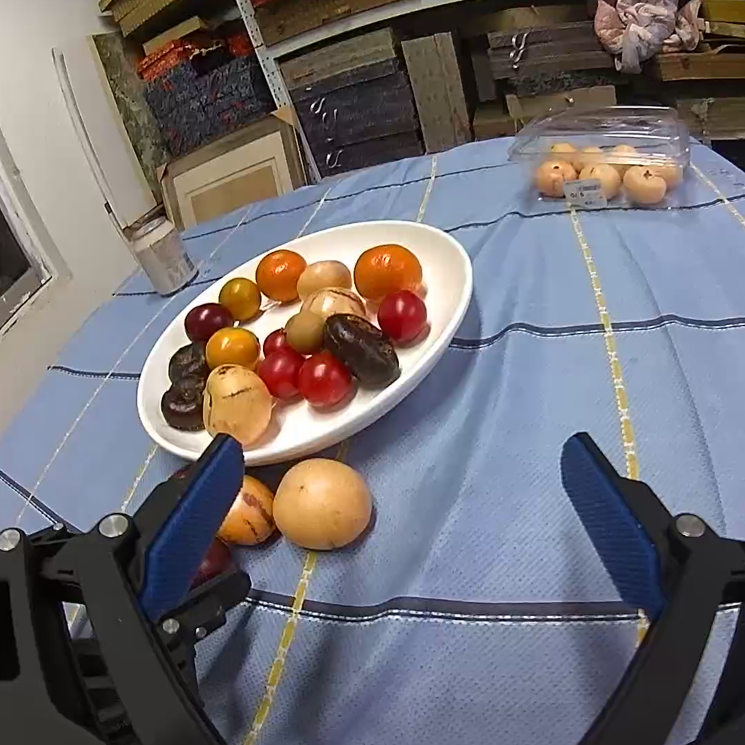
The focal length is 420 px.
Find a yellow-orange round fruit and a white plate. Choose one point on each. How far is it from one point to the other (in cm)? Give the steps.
Yellow-orange round fruit: pixel (279, 270), depth ≈ 33.8 cm
White plate: pixel (295, 419), depth ≈ 24.1 cm
Gap in the image plane ≈ 10.7 cm
Depth gap = 33.8 - 24.1 = 9.7 cm
Distance = √(gap in the image plane² + depth gap²) = √(10.7² + 9.7²) = 14.4 cm
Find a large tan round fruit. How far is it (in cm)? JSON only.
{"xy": [322, 502], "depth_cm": 16.9}
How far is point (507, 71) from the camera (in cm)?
107.3
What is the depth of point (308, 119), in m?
1.294
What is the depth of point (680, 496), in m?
0.144
